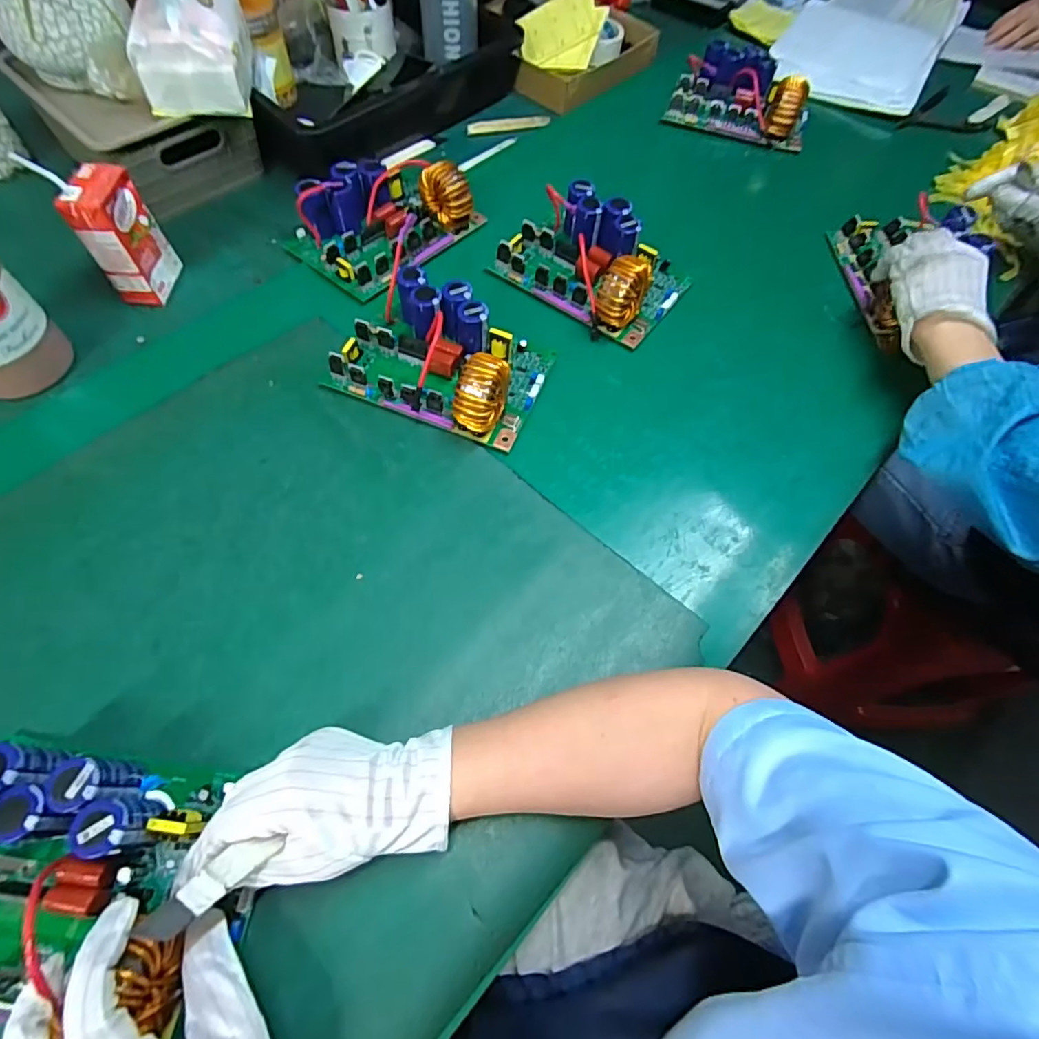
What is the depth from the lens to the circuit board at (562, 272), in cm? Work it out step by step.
Opposite edges: (523, 220), (669, 313)
Real size across the line of sight ≈ 18.6 cm
Size in the image = √((669 - 523)² + (313 - 220)²) = 173 px
Focal length ≈ 540 px
Depth = focal length · real size / size in the image = 540 · 18.6 / 173 = 58.1 cm
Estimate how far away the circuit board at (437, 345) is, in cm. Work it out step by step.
Opposite edges: (353, 321), (542, 391)
Real size across the line of sight ≈ 19.0 cm
Size in the image = √((542 - 353)² + (391 - 321)²) = 202 px
Depth = focal length · real size / size in the image = 540 · 19.0 / 202 = 50.8 cm
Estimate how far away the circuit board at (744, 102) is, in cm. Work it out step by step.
Opposite edges: (674, 87), (806, 120)
Real size across the line of sight ≈ 18.8 cm
Size in the image = √((806 - 674)² + (120 - 87)²) = 136 px
Depth = focal length · real size / size in the image = 540 · 18.8 / 136 = 74.6 cm
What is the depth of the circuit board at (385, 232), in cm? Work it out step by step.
Opposite edges: (300, 222), (485, 222)
Real size across the line of sight ≈ 20.7 cm
Size in the image = 485 - 300 = 185 px
Depth = focal length · real size / size in the image = 540 · 20.7 / 185 = 60.4 cm
